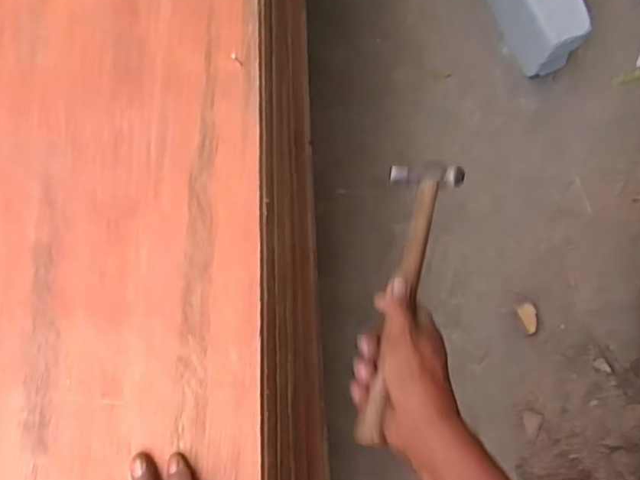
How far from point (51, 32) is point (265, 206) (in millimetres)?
278

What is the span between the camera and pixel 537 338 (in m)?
1.084

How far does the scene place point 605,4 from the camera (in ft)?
3.758

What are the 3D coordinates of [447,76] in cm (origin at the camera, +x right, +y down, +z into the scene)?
(29.4, -37.4, 117.5)

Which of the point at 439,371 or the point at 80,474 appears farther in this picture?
the point at 80,474

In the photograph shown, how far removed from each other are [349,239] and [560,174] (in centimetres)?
49.4

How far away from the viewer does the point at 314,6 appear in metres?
1.200

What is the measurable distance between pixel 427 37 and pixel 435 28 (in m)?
0.029

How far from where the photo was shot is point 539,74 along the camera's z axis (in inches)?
44.10

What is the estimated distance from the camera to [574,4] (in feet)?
3.130

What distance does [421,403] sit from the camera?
426 mm

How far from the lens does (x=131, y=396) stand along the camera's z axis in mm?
542

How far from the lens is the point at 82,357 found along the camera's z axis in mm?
546

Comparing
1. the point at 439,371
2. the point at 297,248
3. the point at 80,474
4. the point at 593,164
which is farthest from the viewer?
the point at 593,164

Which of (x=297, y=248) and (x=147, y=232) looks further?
(x=297, y=248)

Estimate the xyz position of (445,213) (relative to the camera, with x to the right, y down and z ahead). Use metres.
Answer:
(0.281, -0.059, 1.154)

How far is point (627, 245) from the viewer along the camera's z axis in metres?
1.057

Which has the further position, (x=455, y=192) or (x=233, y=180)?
(x=455, y=192)

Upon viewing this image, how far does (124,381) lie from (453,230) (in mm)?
783

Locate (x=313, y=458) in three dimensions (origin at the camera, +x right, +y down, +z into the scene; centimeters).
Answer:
(-0.3, 30.9, 78.9)

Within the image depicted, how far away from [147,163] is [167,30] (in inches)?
5.52

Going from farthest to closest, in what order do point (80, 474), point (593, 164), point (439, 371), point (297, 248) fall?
point (593, 164)
point (297, 248)
point (80, 474)
point (439, 371)

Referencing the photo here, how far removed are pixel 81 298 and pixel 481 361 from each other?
2.594 feet
